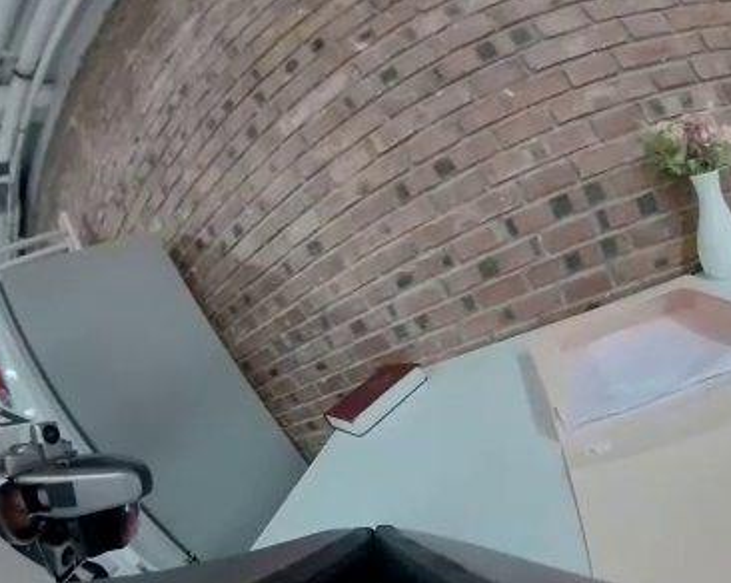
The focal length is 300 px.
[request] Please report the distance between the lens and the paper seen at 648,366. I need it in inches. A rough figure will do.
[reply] 13
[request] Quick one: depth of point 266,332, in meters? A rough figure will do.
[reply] 0.98
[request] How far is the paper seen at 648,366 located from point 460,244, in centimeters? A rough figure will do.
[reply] 46
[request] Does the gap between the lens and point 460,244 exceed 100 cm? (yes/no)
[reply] No.
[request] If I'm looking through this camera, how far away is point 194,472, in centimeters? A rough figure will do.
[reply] 67
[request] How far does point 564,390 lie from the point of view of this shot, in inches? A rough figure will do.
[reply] 12
